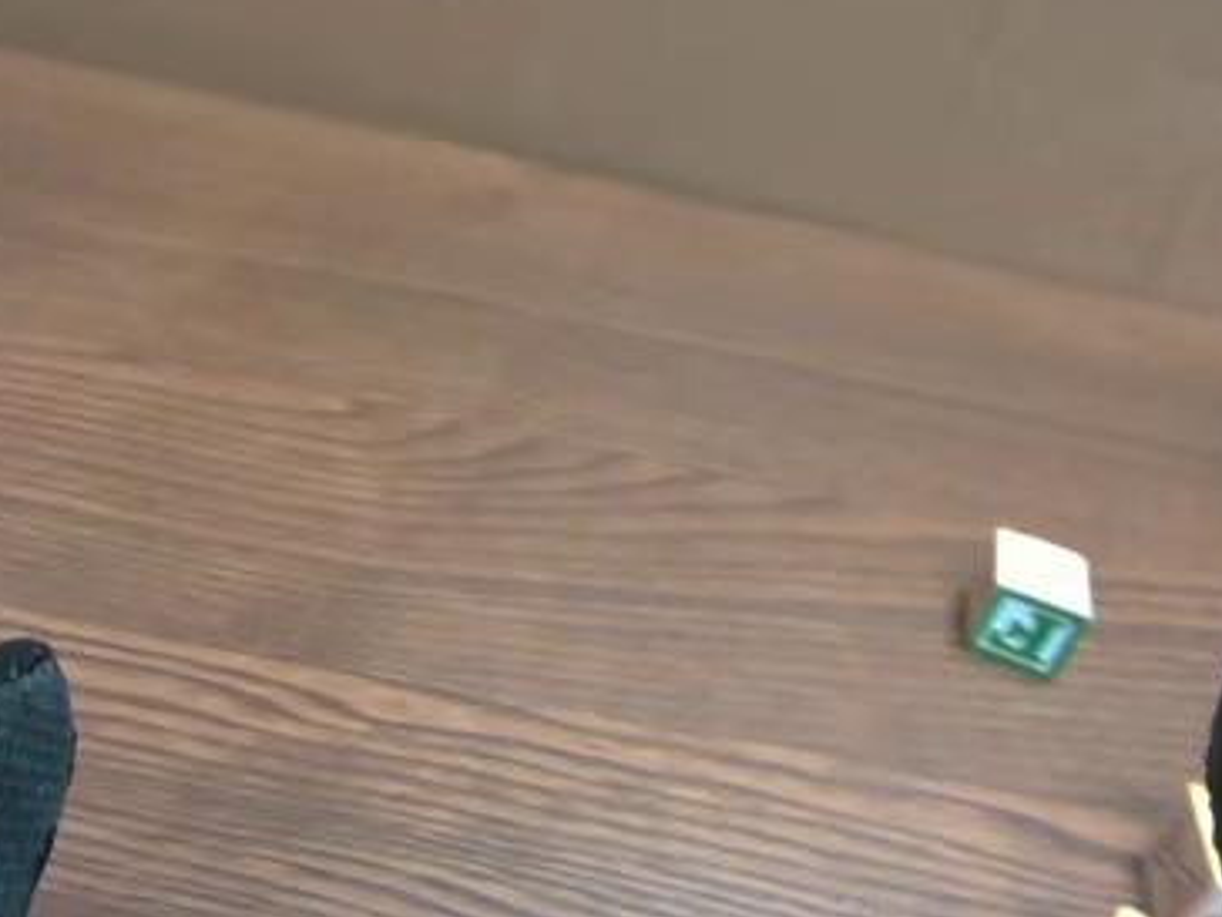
the block located at x=1035, y=616 how wide
Options: 2.2 inches | 0.6 inches | 1.1 inches
1.1 inches
If I'm looking through this camera, how far away is the block located at x=1035, y=616?
Options: 6.7 inches | 13.3 inches
13.3 inches
Before I go further, how long is the block located at x=1035, y=616?
Options: 2.6 inches | 1.6 inches
1.6 inches
